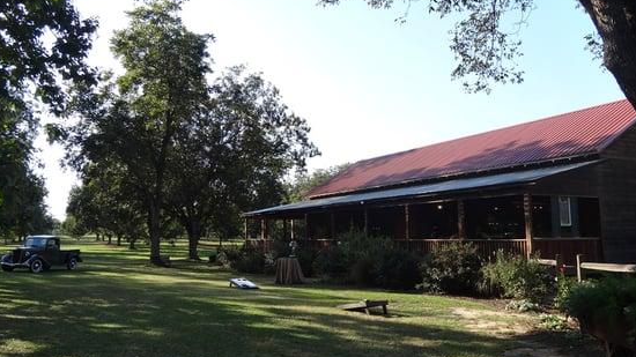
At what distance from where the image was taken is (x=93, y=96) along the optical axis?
3275 cm

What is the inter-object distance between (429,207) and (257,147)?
14.7 m

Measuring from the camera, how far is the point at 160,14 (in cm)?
3484

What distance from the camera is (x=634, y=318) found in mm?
6193

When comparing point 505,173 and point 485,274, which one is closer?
point 485,274

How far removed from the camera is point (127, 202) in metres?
44.5

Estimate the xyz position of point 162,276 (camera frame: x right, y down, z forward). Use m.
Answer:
(-6.94, 4.38, 26.32)

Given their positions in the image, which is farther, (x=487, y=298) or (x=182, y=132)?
(x=182, y=132)

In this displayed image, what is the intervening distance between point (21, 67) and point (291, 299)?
8430 millimetres

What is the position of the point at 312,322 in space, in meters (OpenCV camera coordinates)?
(-0.10, 2.68, 11.01)

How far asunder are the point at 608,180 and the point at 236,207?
28.6 m

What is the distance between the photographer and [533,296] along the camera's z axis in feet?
49.4

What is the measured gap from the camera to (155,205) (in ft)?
125

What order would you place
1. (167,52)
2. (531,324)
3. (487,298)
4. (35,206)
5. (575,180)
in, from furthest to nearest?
1. (35,206)
2. (167,52)
3. (575,180)
4. (487,298)
5. (531,324)

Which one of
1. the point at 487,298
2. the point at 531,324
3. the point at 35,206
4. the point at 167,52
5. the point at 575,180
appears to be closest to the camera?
the point at 531,324

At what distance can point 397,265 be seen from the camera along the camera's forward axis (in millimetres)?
20140

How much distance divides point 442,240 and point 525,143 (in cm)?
737

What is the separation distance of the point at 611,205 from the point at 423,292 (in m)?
8.89

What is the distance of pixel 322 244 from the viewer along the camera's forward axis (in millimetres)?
29610

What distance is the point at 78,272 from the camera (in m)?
27.7

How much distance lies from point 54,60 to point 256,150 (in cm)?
2903

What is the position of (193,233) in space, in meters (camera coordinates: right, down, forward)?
(-9.32, 4.16, 44.24)

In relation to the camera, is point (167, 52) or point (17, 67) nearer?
point (17, 67)
